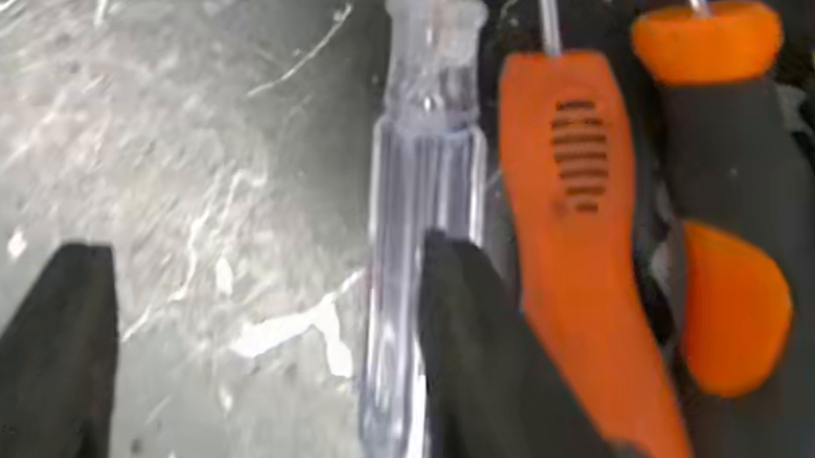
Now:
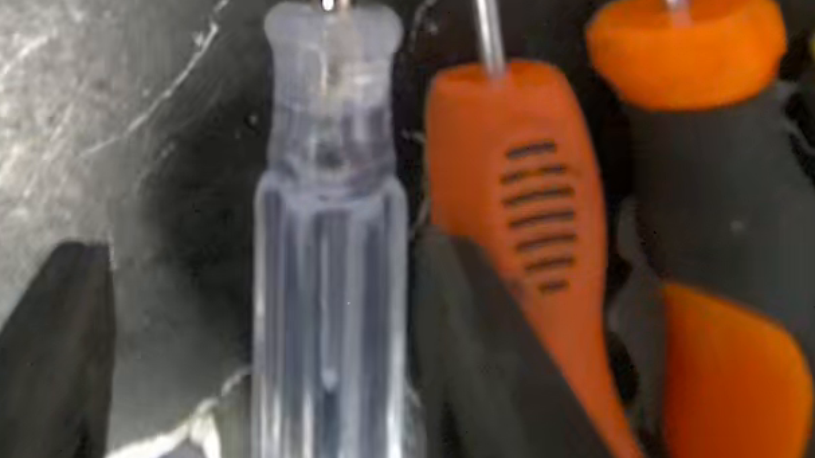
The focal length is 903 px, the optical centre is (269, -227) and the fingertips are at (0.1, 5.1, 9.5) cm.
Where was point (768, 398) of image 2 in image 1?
[757, 306]
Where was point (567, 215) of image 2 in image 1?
[600, 156]
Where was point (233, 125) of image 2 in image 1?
[362, 81]
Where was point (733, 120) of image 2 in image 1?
[737, 94]
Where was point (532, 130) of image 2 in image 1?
[576, 92]
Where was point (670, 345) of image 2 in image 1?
[690, 266]
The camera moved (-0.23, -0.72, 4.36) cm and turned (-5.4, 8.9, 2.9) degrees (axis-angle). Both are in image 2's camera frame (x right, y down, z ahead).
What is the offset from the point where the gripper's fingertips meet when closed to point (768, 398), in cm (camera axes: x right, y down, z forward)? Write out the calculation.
Match in image 1: (757, 306)
Lens distortion: small
With the camera's turn undone = (757, 306) rotated by (5.4, -8.9, -2.9) degrees = (592, 148)
Disparity in y = 148 - 398 = -250 px
Pixels from centre = 148 - (-227) = 375 px
Depth = (focal length * move down - pixels from centre * move ahead) / disparity = (903 * (-0.72) - 375 * 4.36) / (-250) = (-650.16 - 1635) / (-250) = -2285.16 / (-250) = 9.1 cm
Right of the camera ~ 5.1 cm
Down from the camera ~ 5.9 cm
Offset = (right, down, depth) - fingertips = (5.1, 5.9, 9.1) - (0.1, 5.1, 9.5) = (5.0, 0.8, -0.4) cm
Between the fingers? no
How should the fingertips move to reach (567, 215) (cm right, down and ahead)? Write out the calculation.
Match in image 1: (600, 156)
Lens distortion: small
With the camera's turn undone = (600, 156) rotated by (5.4, -8.9, -2.9) degrees = (455, 33)
Disparity in y = 33 - 215 = -182 px
Pixels from centre = 33 - (-227) = 260 px
Depth = (focal length * move down - pixels from centre * move ahead) / disparity = (903 * (-0.72) - 260 * 4.36) / (-182) = (-650.16 - 1133.6) / (-182) = -1783.76 / (-182) = 9.8 cm
Right of the camera ~ 3.2 cm
Down from the camera ~ 4.5 cm
Offset = (right, down, depth) - fingertips = (3.2, 4.5, 9.8) - (0.1, 5.1, 9.5) = (3.1, -0.6, 0.3) cm
Between the fingers? maybe
